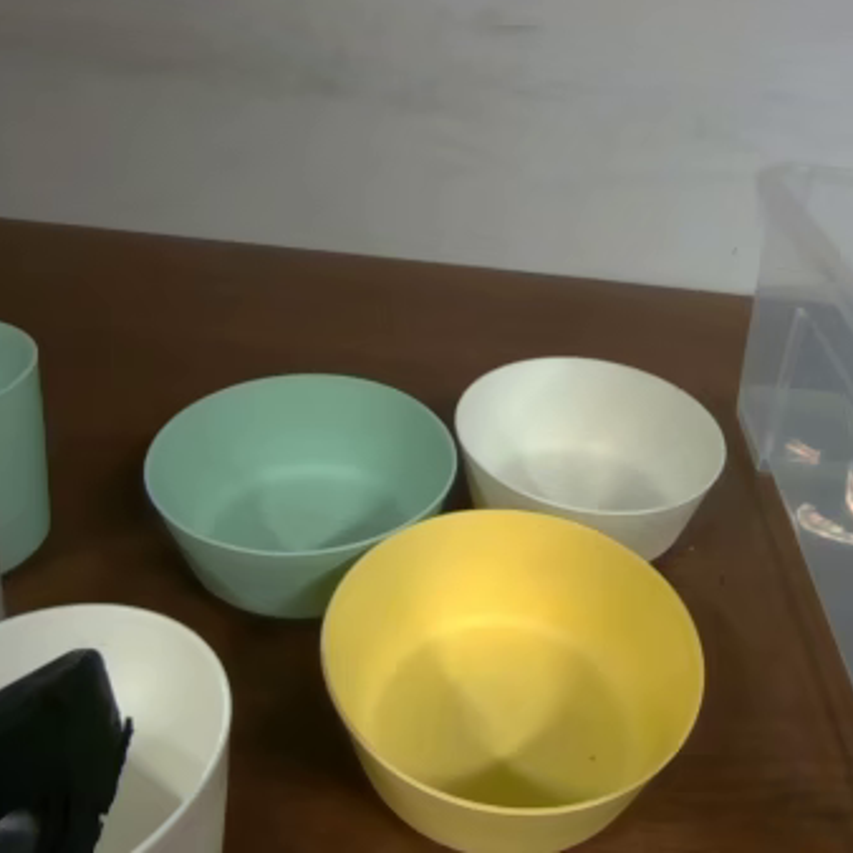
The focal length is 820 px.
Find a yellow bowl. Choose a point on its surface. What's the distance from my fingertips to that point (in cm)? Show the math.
Where the fingertips would meet: pixel (512, 690), depth: about 9.5 cm
Yellow bowl: pixel (508, 634), depth: about 30.7 cm
Ahead = object depth - fingertip depth = 30.7 - 9.5 = 21.2 cm
Right of the fingertips: about -0.4 cm
Down from the fingertips: about 5.4 cm
Total distance = sqrt(ahead^2 + right^2 + down^2) = sqrt(21.2^2 + (-0.4)^2 + 5.4^2) = 21.9 cm
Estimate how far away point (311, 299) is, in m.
0.547
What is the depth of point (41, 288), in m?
0.526
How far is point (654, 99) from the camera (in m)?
0.555
